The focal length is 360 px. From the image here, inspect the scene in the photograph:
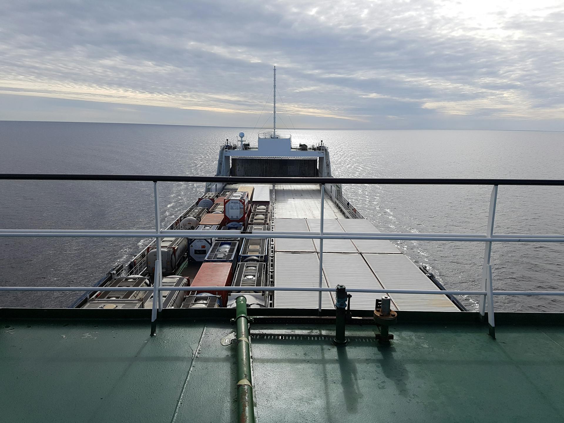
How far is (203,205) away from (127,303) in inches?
768

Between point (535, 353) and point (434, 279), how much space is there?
1510 cm

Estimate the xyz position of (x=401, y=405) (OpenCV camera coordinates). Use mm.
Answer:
(816, 1326, 2492)

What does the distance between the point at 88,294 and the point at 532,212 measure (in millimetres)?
40692

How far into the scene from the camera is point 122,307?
562 inches

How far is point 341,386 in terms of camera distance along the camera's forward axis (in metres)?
2.66

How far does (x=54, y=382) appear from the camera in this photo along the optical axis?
2662 millimetres

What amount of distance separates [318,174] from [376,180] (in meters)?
34.6

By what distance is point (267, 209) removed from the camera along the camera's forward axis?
100 ft

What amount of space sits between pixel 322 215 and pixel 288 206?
27.1 meters

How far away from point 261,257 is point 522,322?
16.3 meters

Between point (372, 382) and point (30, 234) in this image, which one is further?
point (30, 234)

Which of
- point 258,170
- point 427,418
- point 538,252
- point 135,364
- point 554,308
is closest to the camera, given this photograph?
point 427,418

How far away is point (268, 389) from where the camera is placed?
2641 mm

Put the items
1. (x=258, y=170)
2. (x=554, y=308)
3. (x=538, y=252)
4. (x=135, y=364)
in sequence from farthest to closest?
(x=258, y=170)
(x=538, y=252)
(x=554, y=308)
(x=135, y=364)

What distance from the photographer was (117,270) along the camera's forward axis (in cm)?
1972

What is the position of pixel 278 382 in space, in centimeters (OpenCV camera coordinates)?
(-3, 127, 272)

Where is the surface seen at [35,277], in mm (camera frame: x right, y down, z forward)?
(-16284, 4379, 24109)

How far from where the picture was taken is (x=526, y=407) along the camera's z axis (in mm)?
2471

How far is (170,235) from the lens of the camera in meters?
3.23

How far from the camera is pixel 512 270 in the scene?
82.6 ft

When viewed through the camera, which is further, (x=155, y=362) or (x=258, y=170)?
(x=258, y=170)

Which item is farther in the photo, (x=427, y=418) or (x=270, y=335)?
(x=270, y=335)
